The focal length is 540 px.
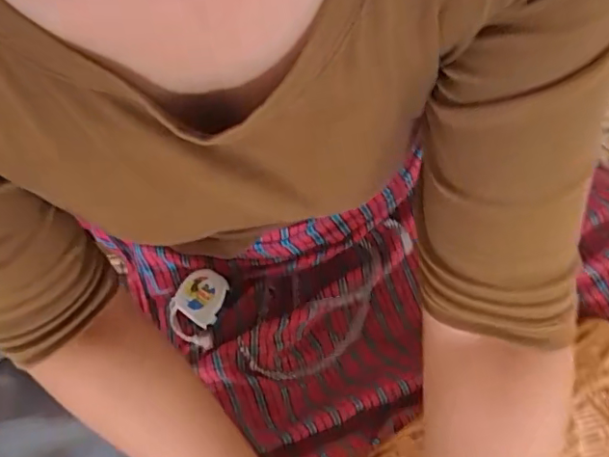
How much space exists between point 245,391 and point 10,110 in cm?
35.1

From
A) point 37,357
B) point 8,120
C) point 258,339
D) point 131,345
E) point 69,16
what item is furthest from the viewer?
point 258,339

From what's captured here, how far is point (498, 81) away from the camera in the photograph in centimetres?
23.4

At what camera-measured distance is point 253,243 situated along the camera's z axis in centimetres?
49.5

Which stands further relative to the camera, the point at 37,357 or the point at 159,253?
the point at 159,253

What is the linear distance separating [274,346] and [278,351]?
13 millimetres

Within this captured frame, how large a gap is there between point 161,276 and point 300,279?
5.55 inches

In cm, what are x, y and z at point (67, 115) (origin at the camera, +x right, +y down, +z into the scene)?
(-10.3, -4.9, 23.6)

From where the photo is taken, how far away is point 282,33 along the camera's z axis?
0.717 feet

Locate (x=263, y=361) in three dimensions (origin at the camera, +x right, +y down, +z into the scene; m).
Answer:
(-0.039, 0.126, 0.512)

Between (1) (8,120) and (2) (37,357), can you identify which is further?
(2) (37,357)

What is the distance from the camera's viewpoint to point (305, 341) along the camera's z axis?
55.1 cm

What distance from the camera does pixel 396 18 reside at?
8.55 inches

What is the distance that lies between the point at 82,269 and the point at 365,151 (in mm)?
197

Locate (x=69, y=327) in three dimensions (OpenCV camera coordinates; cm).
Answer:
(-14.9, 6.3, 34.3)

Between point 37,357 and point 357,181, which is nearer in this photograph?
point 357,181

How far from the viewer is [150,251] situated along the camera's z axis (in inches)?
21.33

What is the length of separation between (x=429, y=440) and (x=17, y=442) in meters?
0.694

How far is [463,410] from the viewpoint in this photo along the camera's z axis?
31.4 centimetres

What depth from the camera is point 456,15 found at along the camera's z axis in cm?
21.5

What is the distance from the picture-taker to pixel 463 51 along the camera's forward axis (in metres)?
0.231

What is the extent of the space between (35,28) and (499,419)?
29.4 centimetres

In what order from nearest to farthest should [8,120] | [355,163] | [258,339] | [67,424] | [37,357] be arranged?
[8,120]
[355,163]
[37,357]
[258,339]
[67,424]
